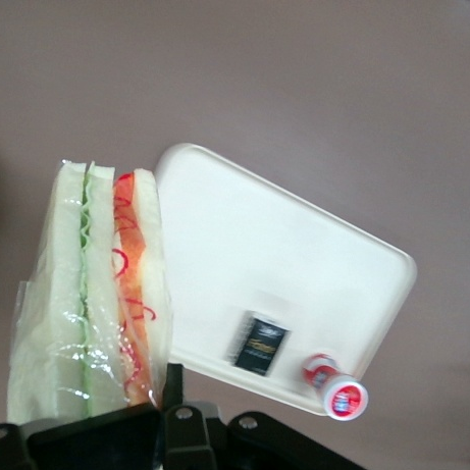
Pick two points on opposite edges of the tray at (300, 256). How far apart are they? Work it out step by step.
Real size ≈ 27.1 cm
Edge pixels: (222, 380), (297, 196)
Size in pixels = √((297 − 222)² + (380 − 196)²) = 199 px
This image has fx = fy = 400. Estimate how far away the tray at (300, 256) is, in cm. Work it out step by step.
Distance = focal length × real size ÷ size in pixels = 400 × 27.1 ÷ 199 = 54.5 cm
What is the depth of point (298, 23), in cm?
47.8
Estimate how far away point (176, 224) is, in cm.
49.7
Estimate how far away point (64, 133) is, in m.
0.458
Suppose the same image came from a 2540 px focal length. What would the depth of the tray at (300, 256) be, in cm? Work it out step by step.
Distance = focal length × real size ÷ size in pixels = 2540 × 27.1 ÷ 199 = 345.9 cm
